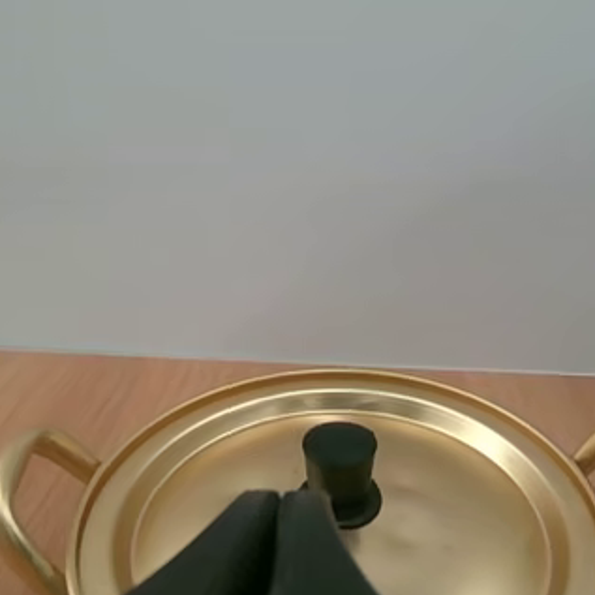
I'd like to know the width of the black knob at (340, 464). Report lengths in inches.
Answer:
Looks like 0.8 inches.
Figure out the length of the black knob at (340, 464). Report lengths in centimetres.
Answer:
It measures roughly 3.2 centimetres.
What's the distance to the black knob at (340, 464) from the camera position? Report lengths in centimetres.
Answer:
21.3 centimetres or so.
